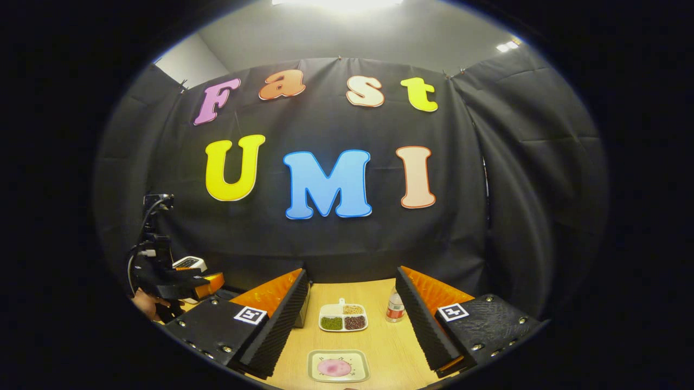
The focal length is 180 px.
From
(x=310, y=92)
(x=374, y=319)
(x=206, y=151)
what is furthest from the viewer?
(x=310, y=92)

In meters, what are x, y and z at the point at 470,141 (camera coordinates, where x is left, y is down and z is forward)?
(-0.665, -0.359, 0.726)

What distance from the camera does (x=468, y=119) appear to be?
72.2 centimetres

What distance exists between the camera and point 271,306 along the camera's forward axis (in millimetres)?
81

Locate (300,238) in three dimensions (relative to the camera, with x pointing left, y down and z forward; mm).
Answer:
(199, 181, 676)

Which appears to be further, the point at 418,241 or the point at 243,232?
the point at 418,241

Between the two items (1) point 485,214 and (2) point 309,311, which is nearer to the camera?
(2) point 309,311

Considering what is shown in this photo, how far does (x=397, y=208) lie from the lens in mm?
716

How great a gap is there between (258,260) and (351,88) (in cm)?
100.4

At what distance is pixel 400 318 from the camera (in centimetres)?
40.8

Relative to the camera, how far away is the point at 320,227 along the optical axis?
0.685 metres

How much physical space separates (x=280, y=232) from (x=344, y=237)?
267mm

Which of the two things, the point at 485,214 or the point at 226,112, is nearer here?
the point at 226,112

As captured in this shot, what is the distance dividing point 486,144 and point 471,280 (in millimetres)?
883

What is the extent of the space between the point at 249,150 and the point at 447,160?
0.906m

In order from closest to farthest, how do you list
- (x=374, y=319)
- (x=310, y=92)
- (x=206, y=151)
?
(x=374, y=319), (x=206, y=151), (x=310, y=92)

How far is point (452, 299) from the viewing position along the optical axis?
79 mm

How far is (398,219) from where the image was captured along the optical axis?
0.718 metres

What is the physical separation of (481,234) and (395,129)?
0.772 m

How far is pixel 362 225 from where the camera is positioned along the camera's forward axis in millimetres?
703

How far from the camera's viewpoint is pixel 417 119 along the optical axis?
2.354 feet

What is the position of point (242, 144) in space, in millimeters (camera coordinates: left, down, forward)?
(457, -267, 610)

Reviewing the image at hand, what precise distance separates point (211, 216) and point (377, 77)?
1.119 meters
